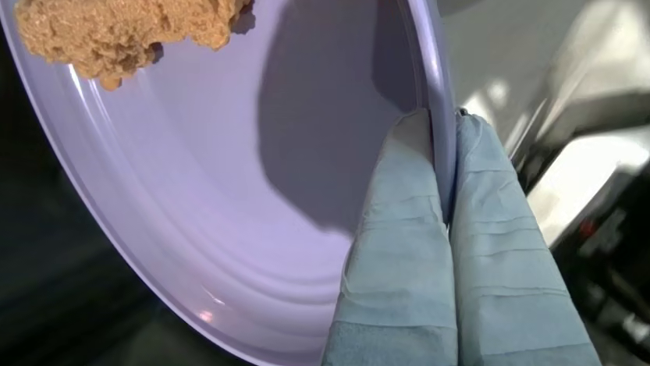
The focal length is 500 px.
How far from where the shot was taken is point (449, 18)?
272mm

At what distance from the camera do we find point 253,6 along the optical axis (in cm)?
15.7

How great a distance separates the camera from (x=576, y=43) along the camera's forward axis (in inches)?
9.71

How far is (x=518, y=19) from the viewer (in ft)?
0.83

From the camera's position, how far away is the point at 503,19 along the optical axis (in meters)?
0.26

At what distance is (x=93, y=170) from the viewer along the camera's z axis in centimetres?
22.7

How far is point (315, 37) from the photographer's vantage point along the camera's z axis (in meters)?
0.15

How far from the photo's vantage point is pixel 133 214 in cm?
22.6

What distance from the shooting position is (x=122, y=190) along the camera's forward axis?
0.744 ft
